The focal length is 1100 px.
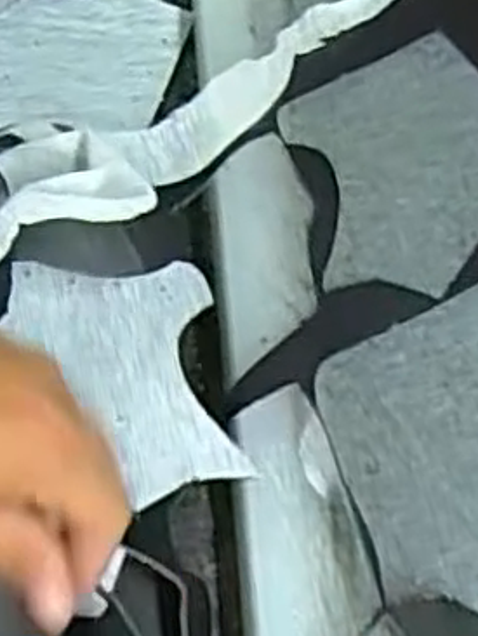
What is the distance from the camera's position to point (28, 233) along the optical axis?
0.419 metres

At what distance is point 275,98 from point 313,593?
0.698 ft

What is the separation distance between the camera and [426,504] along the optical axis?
431mm

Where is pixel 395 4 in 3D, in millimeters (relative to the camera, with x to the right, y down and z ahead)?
(75, -150, 523)

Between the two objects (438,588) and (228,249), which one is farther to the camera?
(228,249)

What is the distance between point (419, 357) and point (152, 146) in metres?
0.146

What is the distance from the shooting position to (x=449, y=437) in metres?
0.444

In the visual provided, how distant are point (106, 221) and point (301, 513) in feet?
0.438

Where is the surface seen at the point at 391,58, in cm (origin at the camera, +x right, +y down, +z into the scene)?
(7.1, -12.1, 51.1)

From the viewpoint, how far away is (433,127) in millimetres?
499

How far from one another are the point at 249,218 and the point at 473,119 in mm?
114

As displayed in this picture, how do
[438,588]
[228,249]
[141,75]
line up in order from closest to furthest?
[438,588] < [228,249] < [141,75]

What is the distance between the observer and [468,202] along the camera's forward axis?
1.601 feet

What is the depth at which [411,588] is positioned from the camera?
0.414 meters

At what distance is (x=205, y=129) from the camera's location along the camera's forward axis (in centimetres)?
48.3

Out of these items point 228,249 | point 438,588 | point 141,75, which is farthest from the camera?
point 141,75

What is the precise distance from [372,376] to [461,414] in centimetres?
3.6

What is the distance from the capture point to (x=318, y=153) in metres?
0.488

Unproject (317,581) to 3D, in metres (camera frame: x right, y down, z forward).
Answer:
(0.027, 0.094, 0.415)

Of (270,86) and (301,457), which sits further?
(270,86)

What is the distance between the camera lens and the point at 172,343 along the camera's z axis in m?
0.441

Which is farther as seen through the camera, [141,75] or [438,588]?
[141,75]

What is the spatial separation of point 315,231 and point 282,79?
79mm
